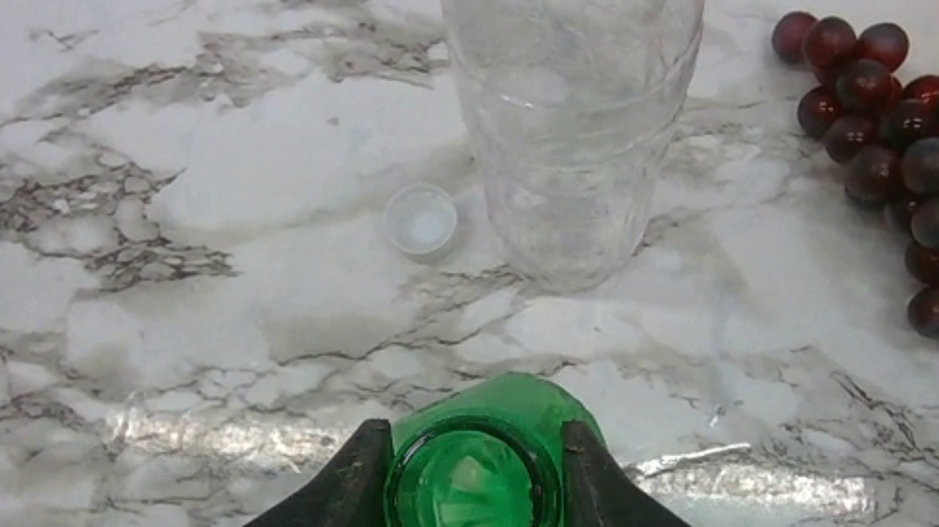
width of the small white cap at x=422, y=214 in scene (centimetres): 3
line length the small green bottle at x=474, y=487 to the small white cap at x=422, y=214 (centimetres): 22
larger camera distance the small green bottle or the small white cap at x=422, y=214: small white cap
